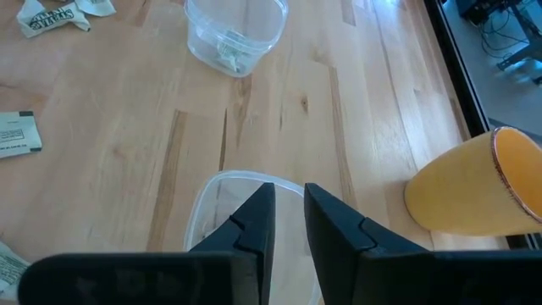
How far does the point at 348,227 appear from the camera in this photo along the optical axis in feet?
0.235

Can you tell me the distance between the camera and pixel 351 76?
0.347m

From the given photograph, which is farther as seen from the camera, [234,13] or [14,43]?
[234,13]

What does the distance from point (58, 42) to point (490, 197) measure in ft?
1.186

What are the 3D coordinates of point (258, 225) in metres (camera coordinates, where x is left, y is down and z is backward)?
(0.003, 0.019, -0.070)

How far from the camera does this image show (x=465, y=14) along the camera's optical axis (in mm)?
2787

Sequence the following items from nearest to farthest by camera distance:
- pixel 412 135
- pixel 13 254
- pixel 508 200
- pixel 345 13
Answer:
pixel 13 254, pixel 508 200, pixel 412 135, pixel 345 13

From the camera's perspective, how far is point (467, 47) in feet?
8.428

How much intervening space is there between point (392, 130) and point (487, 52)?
3220 millimetres

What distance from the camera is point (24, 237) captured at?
164 mm

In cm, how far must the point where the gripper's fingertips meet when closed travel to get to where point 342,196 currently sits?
17.0

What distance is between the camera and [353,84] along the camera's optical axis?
0.342m

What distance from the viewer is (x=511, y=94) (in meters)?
2.522

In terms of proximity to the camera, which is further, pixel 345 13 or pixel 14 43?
pixel 345 13

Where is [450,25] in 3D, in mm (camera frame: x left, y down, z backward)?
(-321, -223, -487)

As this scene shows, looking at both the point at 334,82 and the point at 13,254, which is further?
the point at 334,82

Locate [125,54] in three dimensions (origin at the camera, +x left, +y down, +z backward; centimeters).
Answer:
(12.6, -8.4, -23.9)

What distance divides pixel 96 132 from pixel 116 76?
0.054m

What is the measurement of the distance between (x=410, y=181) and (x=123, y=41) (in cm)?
31.5

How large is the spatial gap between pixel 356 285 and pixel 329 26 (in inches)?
14.66

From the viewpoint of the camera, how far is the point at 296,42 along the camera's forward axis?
13.14 inches

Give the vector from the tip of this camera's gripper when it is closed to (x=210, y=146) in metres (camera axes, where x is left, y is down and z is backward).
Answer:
(0.061, -0.023, -0.125)

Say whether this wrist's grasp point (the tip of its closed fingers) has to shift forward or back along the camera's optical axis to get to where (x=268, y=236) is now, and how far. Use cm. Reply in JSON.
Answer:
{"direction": "back", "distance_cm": 4.3}

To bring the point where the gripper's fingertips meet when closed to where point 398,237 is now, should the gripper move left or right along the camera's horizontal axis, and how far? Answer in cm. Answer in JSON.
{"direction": "right", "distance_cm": 2.1}

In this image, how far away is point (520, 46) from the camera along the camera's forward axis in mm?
2703

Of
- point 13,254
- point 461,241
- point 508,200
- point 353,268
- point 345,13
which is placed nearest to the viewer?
point 353,268

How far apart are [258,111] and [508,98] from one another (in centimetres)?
309.6
